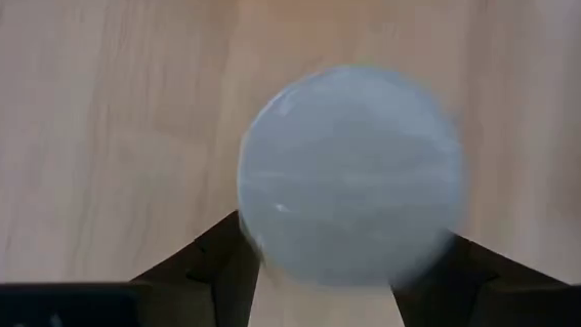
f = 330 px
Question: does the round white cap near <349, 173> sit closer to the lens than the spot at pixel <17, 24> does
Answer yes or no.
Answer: Yes

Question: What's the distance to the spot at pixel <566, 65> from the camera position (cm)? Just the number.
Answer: 13.8

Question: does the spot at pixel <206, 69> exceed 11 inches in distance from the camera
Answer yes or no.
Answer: No

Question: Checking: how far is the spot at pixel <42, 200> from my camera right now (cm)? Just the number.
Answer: 11.9

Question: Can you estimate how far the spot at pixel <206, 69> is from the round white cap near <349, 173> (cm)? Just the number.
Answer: 7.5

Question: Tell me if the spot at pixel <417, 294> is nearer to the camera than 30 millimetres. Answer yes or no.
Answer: No

